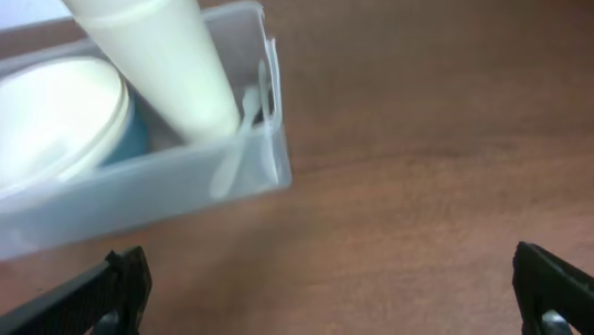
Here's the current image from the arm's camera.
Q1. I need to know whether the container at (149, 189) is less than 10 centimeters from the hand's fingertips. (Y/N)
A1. N

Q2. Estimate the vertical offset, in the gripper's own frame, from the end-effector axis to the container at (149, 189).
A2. down: 8.9 centimeters

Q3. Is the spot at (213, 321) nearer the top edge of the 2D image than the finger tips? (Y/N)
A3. N

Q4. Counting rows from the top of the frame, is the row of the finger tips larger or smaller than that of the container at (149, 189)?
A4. larger

